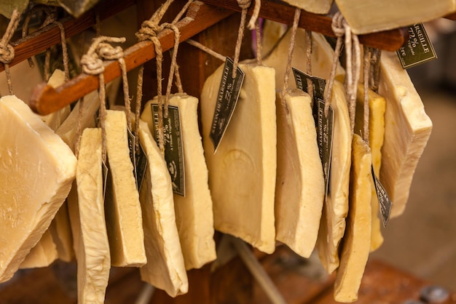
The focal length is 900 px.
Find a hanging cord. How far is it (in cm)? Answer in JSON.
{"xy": [98, 70], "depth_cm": 56.6}
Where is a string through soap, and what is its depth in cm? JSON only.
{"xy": [366, 93], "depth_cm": 58.9}
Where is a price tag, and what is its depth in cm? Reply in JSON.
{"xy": [226, 102], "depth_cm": 62.8}
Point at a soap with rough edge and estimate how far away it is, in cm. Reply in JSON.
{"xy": [336, 184], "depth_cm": 59.1}
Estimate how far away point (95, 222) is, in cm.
58.2
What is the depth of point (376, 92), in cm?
61.7
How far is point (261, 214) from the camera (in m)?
0.64
